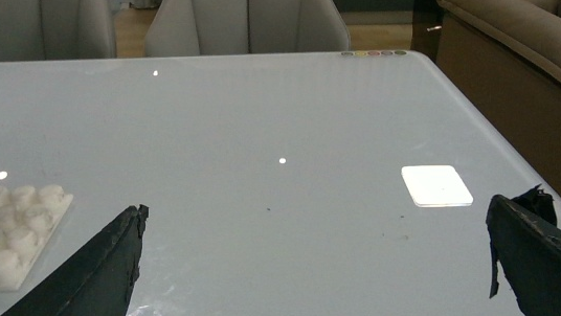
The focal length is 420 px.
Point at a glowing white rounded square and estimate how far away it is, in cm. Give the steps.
Pixel: (433, 184)
Edge pixels: (407, 186), (466, 186)
Apparent span = 466 − 407 = 59 px
Physical span ≈ 7.3 cm
Depth = focal length × physical span ÷ apparent span = 420 × 7.3 ÷ 59 = 52.0 cm
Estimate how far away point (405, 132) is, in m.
0.633
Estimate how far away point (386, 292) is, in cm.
38.6
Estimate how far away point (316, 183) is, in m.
0.529
